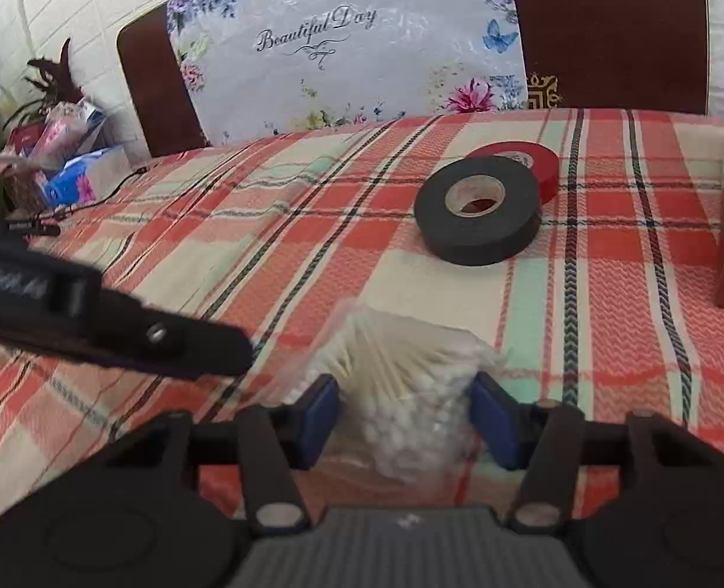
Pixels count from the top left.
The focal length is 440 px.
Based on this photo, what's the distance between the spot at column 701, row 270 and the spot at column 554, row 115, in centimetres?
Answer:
My estimate is 24 cm.
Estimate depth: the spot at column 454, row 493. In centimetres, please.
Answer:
I'd estimate 12 cm.
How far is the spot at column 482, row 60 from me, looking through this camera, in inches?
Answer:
16 in or so.
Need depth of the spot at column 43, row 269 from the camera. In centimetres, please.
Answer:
Estimated at 8 cm.
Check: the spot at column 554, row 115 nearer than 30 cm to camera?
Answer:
no
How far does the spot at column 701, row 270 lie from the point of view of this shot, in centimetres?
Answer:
18 cm.
